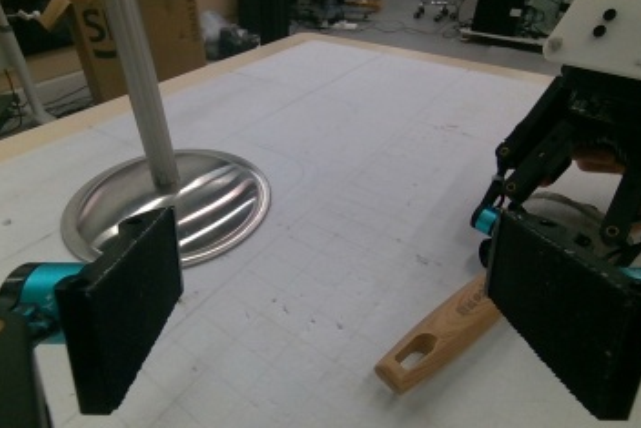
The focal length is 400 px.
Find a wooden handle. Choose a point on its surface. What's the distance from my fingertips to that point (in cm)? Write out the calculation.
Where the fingertips would meet: at (329, 235), depth ≈ 11.4 cm
Wooden handle: at (454, 325), depth ≈ 18.8 cm
Forward = object depth - fingertip depth = 18.8 - 11.4 = 7.4 cm
Right of the fingertips ≈ 6.6 cm
Down from the fingertips ≈ 4.8 cm
Straight-line distance = √(forward² + right² + down²) = √(7.4² + 6.6² + 4.8²) = 11.0 cm
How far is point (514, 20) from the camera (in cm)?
271.6
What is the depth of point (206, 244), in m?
0.254
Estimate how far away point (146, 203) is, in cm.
27.9
